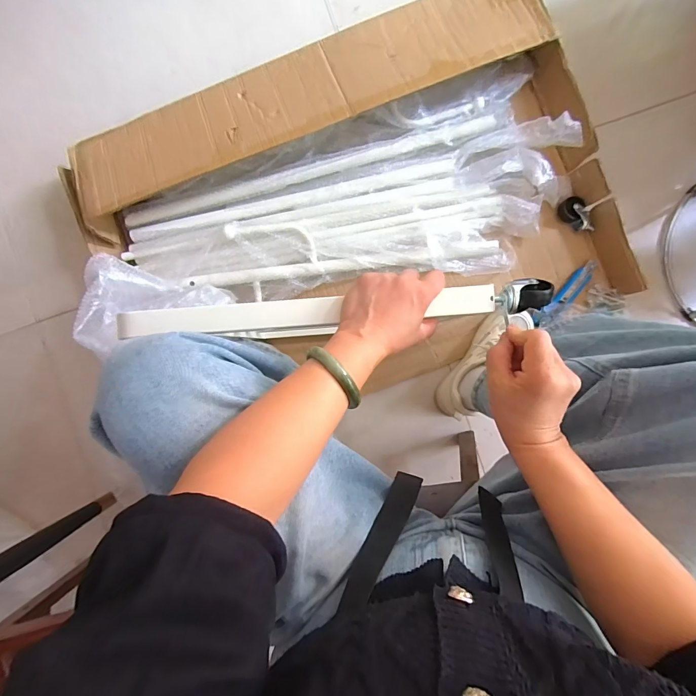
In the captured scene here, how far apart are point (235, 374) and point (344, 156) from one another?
54.8 centimetres

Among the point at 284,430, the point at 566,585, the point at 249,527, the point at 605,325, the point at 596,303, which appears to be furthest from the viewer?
the point at 596,303

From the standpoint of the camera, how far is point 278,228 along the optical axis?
0.689 m

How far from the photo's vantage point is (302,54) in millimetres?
685

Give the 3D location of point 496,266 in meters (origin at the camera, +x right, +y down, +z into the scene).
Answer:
(0.287, -0.157, 0.709)

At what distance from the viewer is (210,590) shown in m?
0.187

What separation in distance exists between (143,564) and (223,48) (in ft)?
3.337

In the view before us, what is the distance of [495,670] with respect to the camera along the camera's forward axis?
0.199m

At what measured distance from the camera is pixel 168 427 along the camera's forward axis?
0.282 m

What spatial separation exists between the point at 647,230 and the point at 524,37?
17.05 inches

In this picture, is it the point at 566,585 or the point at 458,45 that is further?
the point at 458,45

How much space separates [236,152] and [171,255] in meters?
0.233

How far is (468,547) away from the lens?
1.131 feet

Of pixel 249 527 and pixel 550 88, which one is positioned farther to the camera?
pixel 550 88

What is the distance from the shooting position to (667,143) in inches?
28.88

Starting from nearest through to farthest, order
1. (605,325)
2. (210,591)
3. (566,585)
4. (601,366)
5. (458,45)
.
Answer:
(210,591), (566,585), (601,366), (605,325), (458,45)

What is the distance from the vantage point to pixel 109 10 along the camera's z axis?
0.805 meters

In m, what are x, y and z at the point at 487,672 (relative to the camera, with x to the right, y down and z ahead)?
(0.075, 0.174, 0.197)

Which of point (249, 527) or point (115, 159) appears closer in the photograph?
point (249, 527)

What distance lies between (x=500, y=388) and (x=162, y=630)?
30.9cm

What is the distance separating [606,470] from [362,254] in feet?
1.719

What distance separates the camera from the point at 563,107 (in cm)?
70.6

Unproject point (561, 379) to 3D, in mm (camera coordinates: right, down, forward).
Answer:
(184, 27, 317)
